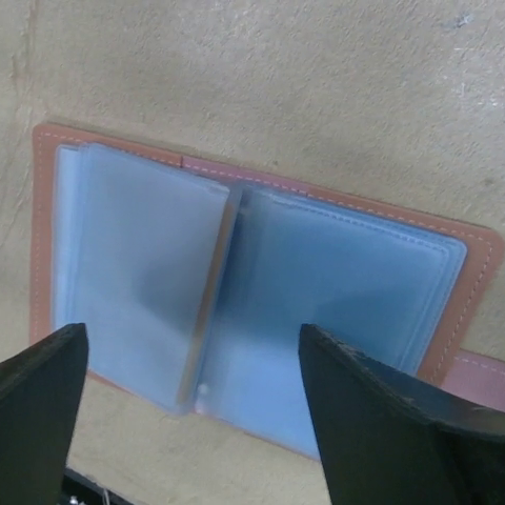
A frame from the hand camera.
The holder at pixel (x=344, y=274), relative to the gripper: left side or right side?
Right.
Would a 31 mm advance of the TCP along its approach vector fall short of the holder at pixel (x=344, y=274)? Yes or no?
No.
